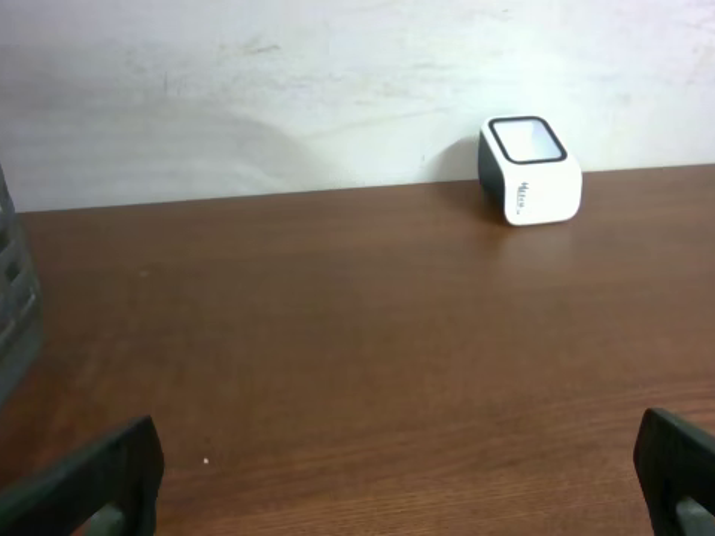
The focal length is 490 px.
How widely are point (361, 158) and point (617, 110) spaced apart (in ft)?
1.11

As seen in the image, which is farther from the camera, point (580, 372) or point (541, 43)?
point (541, 43)

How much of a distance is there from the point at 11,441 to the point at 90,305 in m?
0.14

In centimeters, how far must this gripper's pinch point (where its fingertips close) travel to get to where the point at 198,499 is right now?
22.4

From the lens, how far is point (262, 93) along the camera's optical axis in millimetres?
565

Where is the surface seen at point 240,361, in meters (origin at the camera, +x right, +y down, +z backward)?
(-0.086, 0.069, -0.368)

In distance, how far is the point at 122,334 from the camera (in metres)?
0.41

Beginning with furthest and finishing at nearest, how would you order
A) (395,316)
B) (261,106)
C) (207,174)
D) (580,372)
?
(207,174) → (261,106) → (395,316) → (580,372)

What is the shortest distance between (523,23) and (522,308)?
0.35 m

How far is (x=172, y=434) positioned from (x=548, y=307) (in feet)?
0.98

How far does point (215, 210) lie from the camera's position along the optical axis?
0.59 meters

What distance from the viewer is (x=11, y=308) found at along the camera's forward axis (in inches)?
13.78

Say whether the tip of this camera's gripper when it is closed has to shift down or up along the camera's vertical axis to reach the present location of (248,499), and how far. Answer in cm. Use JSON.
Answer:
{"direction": "down", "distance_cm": 9.4}

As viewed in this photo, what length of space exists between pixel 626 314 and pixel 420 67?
35.7 cm

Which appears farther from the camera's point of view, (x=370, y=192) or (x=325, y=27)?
(x=370, y=192)

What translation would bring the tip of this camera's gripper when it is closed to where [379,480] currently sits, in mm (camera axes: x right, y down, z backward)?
(5, 87, -180)

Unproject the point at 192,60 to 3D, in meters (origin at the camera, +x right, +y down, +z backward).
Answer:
(-0.178, -0.226, -0.542)

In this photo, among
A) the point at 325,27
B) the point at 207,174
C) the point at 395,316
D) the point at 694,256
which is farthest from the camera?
the point at 207,174

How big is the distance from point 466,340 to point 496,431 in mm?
87

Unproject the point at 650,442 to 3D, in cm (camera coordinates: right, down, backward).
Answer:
(5.5, 3.3, -8.6)

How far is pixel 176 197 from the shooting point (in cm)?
62.3

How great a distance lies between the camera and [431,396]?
0.33m

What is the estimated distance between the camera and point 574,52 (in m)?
0.56

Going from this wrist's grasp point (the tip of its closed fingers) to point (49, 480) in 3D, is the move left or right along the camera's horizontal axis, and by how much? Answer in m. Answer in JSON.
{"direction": "left", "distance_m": 0.051}

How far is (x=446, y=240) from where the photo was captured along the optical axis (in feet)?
1.64

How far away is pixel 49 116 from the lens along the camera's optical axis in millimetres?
565
